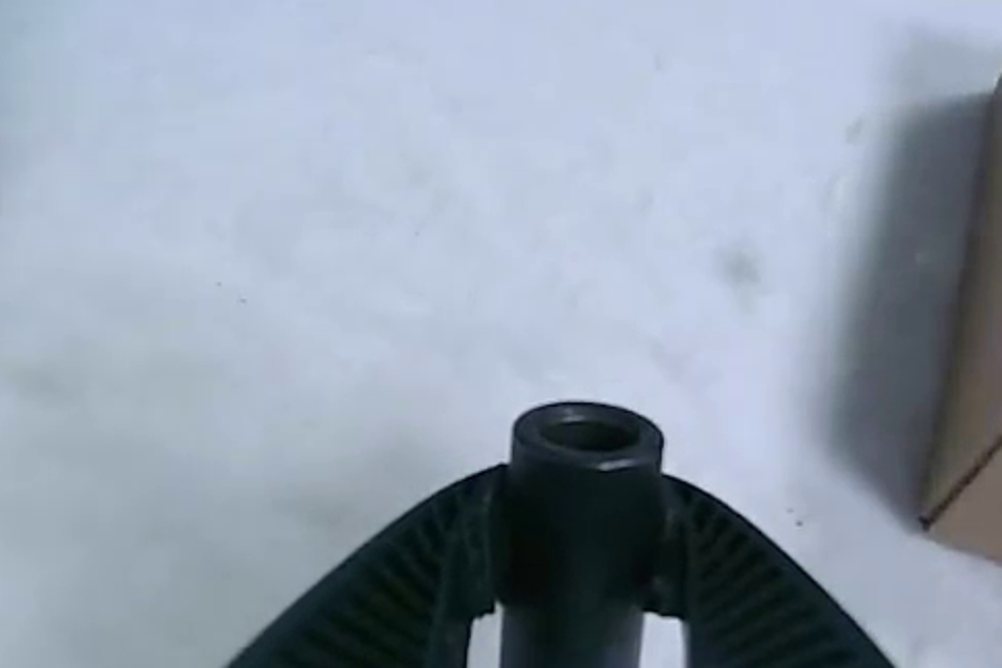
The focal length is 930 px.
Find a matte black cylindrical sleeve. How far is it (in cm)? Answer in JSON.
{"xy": [579, 519], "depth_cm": 11.5}
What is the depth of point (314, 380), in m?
0.210
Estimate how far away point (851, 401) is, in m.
0.212
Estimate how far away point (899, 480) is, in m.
0.202
